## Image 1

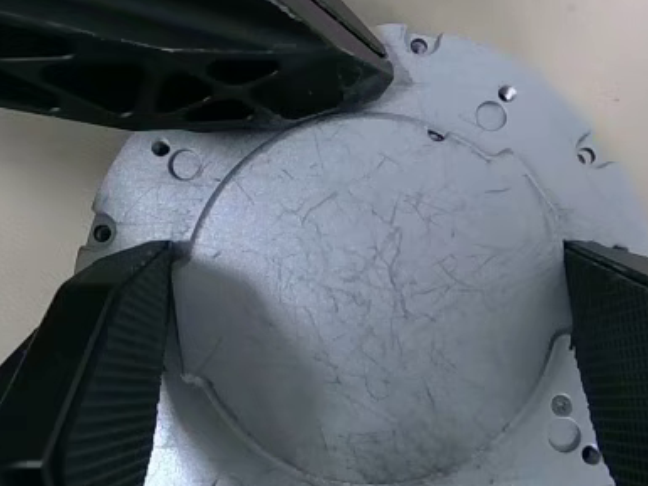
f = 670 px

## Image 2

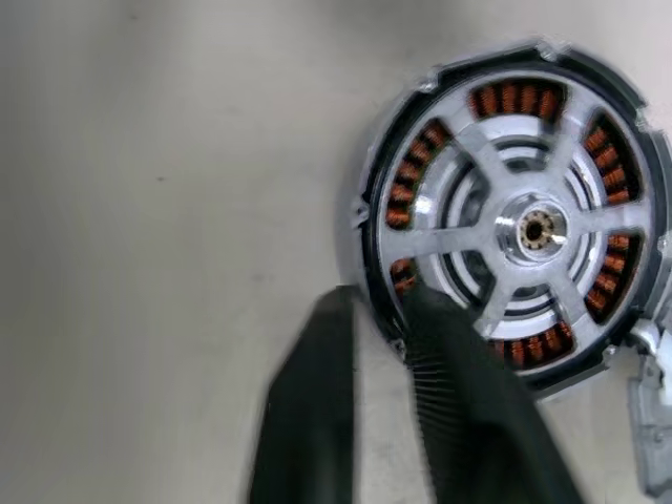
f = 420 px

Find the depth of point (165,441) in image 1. 9.6 cm
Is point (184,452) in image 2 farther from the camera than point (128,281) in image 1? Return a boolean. true
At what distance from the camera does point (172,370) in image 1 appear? 9.6 cm
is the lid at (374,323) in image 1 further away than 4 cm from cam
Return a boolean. true
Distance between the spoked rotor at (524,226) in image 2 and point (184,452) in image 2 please 11.2 cm
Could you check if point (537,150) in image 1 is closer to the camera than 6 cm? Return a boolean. false
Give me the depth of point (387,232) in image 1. 9.8 cm
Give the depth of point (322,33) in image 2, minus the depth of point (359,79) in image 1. 2.1 cm
